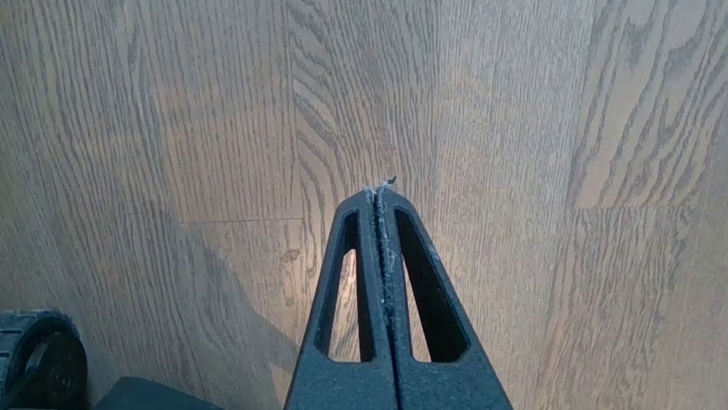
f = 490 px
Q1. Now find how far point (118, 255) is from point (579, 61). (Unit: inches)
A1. The distance is about 18.3 in.

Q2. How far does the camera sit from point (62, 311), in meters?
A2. It's about 0.503 m away.

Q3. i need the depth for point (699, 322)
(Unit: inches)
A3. Looks like 20.9 in.

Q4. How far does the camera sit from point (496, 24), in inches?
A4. It's roughly 16.1 in from the lens.

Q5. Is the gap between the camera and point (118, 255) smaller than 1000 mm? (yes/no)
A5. Yes

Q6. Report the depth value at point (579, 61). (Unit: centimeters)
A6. I'd say 42.1 cm.

